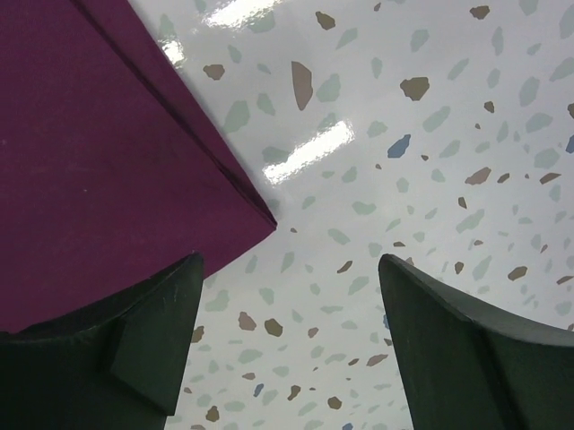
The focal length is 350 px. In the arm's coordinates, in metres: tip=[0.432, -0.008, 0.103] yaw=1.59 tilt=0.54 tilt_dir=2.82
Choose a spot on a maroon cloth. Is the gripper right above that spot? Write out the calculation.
Maroon cloth: pixel (122, 183)
Going straight down, the gripper lands at: (265, 199)
Error right in the picture: about -0.085 m
Error up in the picture: about 0.016 m
Picture right, in the arm's axes = (cos(yaw), sin(yaw)) = (cos(1.59), sin(1.59)) = (-0.019, 1.000)
Picture up, in the arm's axes = (-sin(yaw), cos(yaw)) = (-1.000, -0.019)
Move = error right * picture right + error up * picture up = -0.085 * (-0.019, 1.000) + 0.016 * (-1.000, -0.019) = (-0.014, -0.085) m
Goal = tip + move = (0.432, -0.008) + (-0.014, -0.085) = (0.418, -0.093) m
Length of the move = sqrt((-0.014)^2 + (-0.085)^2) = 0.086 m
Lined up (within 0.02 m)? 0.086 >= 0.02, so no
